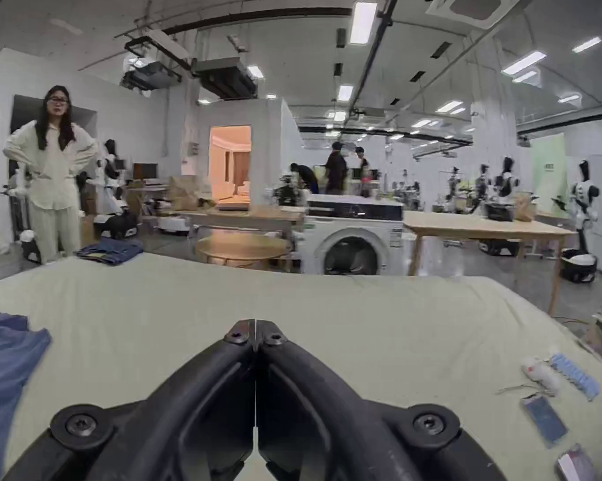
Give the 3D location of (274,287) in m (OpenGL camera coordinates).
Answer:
(-0.092, -0.171, -0.898)

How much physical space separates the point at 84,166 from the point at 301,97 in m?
8.387

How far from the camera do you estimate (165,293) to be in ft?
2.363

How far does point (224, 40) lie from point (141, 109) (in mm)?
3281

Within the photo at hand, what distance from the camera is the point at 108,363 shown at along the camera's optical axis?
1.212 feet

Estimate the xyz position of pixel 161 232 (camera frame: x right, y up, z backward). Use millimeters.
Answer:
(-2343, 100, -3793)

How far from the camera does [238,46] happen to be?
5.749 m

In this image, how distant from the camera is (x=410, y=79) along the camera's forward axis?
764.1 centimetres

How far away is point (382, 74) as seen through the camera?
748.7 centimetres

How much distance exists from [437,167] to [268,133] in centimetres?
522.3

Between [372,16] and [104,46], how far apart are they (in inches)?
260.74

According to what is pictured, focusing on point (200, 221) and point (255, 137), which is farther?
point (255, 137)

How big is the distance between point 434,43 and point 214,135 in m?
7.153

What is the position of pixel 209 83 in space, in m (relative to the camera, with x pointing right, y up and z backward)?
(-1.958, 3.536, -4.611)

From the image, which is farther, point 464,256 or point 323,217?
point 464,256

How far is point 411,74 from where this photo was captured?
289.92 inches

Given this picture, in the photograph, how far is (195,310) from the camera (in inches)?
25.98

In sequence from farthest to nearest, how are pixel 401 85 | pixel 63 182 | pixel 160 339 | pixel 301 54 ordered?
pixel 401 85
pixel 301 54
pixel 63 182
pixel 160 339

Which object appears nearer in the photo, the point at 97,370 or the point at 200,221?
the point at 97,370

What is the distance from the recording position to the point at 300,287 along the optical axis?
2.993 feet

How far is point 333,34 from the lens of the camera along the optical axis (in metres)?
5.476

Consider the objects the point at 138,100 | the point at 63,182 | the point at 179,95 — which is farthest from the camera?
the point at 179,95

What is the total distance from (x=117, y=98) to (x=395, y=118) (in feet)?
28.008
